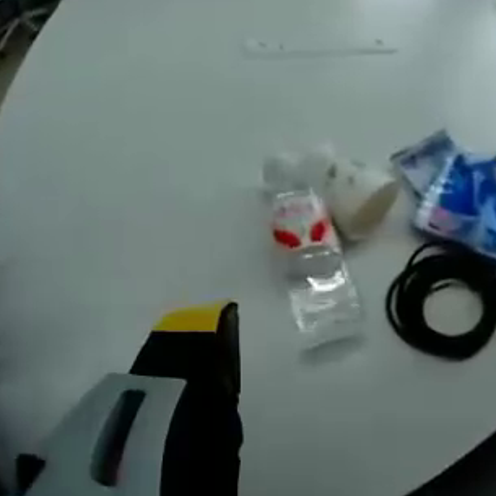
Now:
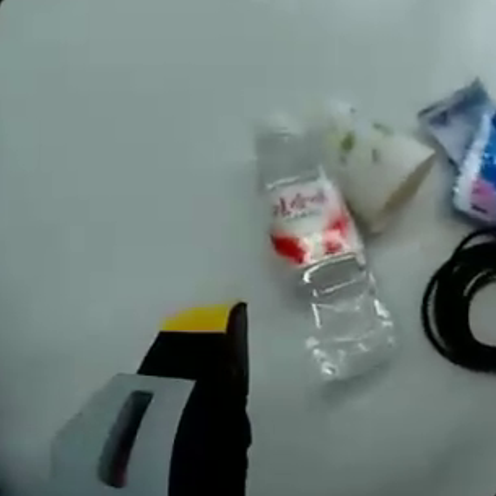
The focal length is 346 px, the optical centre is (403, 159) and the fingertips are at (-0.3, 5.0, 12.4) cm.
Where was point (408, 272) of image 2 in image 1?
[377, 273]
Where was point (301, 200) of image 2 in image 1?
[296, 209]
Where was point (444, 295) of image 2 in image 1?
[404, 293]
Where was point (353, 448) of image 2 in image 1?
[328, 406]
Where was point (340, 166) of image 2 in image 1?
[326, 189]
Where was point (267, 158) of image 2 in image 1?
[269, 182]
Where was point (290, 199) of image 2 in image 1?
[287, 207]
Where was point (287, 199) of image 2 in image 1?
[285, 207]
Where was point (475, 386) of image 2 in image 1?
[433, 367]
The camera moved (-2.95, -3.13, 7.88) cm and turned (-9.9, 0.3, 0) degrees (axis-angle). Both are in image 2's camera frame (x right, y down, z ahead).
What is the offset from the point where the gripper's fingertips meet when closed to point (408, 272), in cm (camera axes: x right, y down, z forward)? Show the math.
Match in image 1: (377, 273)
Lens distortion: small
Corrected for the turn = (377, 273) rotated by (9.9, -0.3, 0) degrees = (376, 210)
Parallax in y = 210 - 272 = -62 px
Pixels from centre = 210 - 159 = 51 px
Depth = (focal length * move down - pixels from centre * move ahead) / parallax = (346 * (-3.13) - 51 * 7.88) / (-62) = (-1082.98 - 401.88) / (-62) = -1484.86 / (-62) = 23.9 cm
Right of the camera ≈ 0.4 cm
Down from the camera ≈ 8.1 cm
From the fingertips = (right, down, depth) - fingertips = (0.4, 8.1, 23.9) - (-0.3, 5.0, 12.4) = (0.7, 3.1, 11.5) cm
Between the fingers? no
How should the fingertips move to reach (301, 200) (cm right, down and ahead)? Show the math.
Match in image 1: (296, 209)
Lens distortion: small
Corrected for the turn = (296, 209) rotated by (9.9, -0.3, 0) degrees = (295, 149)
Parallax in y = 149 - 200 = -51 px
Pixels from centre = 149 - 159 = -10 px
Depth = (focal length * move down - pixels from centre * move ahead) / parallax = (346 * (-3.13) - (-10) * 7.88) / (-51) = (-1082.98 - (-78.8)) / (-51) = -1004.18 / (-51) = 19.7 cm
Right of the camera ≈ -6.0 cm
Down from the camera ≈ 2.4 cm
From the fingertips = (right, down, depth) - fingertips = (-6.0, 2.4, 19.7) - (-0.3, 5.0, 12.4) = (-5.7, -2.6, 7.3) cm
Between the fingers? no
